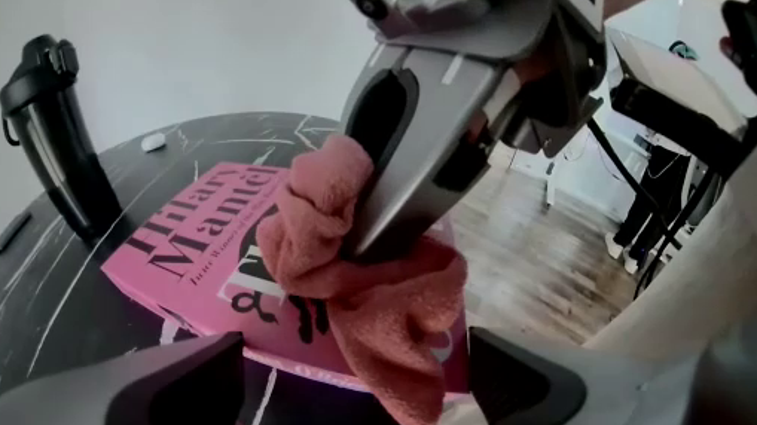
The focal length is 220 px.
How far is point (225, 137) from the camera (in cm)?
37.4
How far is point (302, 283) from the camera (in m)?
0.098
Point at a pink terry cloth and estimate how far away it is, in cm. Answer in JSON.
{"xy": [307, 228], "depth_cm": 8.8}
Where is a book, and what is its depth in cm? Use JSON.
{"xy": [191, 265], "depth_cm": 11.7}
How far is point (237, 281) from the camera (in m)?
0.112
